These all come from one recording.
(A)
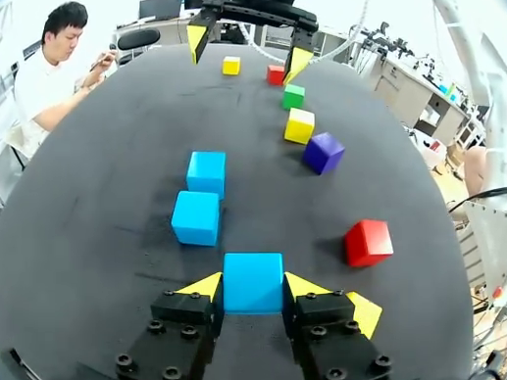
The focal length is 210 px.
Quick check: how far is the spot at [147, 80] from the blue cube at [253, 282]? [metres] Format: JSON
{"estimate_m": 0.426}

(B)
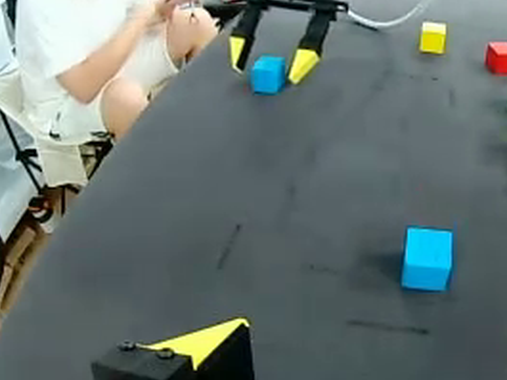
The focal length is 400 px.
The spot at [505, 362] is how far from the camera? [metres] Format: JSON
{"estimate_m": 0.198}

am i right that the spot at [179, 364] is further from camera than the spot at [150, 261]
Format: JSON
{"estimate": false}

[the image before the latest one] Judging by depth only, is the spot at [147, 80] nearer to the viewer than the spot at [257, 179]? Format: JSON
{"estimate": false}

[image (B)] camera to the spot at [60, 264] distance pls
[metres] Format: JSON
{"estimate_m": 0.333}

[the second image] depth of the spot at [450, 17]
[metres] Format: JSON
{"estimate_m": 0.530}

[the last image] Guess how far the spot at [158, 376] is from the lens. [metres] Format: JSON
{"estimate_m": 0.069}

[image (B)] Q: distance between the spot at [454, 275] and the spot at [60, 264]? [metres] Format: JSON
{"estimate_m": 0.328}

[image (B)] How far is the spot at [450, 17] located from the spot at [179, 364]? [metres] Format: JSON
{"estimate_m": 0.629}

